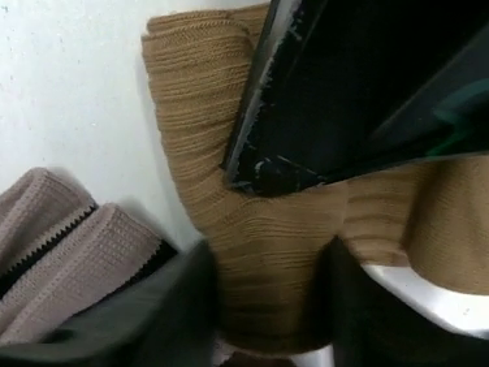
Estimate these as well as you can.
Query: Is the tan sock located at (197, 119) left or right of the robot hand?
Result: left
Query: Determine the axial distance between the fingertips and the tan sock located at (197, 119). Use mm.
Result: about 7 mm
